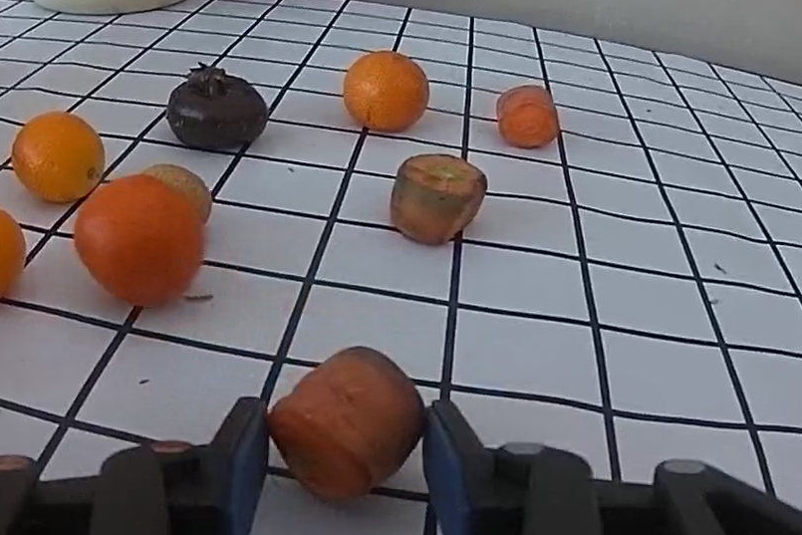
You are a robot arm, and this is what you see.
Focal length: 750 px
depth to the brown fruit at (345, 429)	13.4 cm
the brown fruit at (345, 429) breadth	2.9 cm
